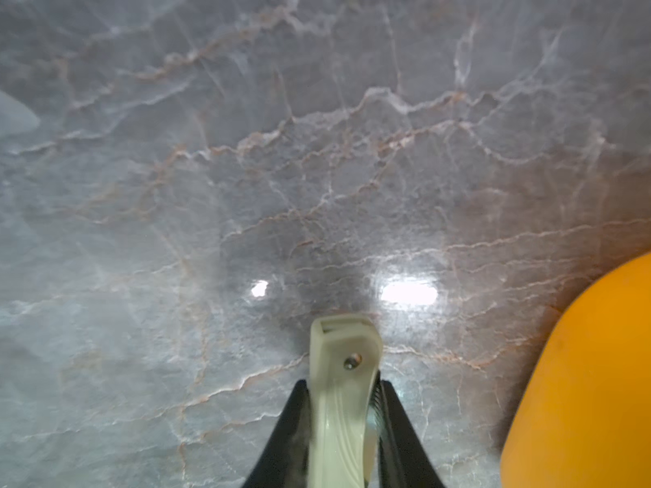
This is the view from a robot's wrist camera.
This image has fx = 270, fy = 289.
What's the camera depth reading for the point at (507, 184)? I need it in inches. -> roughly 3.0 inches
Tell me the distance from the camera to the point at (398, 325). I need it in inches. -> roughly 3.9 inches
Is the point at (60, 400) out past 2 inches from the camera? Reply YES or NO. -> YES
